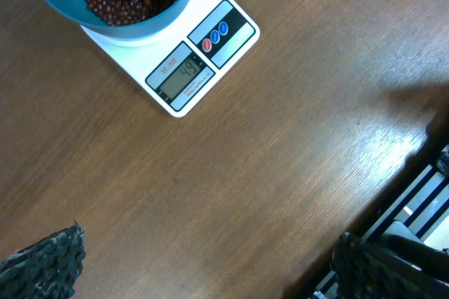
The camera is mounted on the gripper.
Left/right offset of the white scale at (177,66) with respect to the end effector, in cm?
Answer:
left: 4.4cm
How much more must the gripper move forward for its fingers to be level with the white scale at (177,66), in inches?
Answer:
10.5in
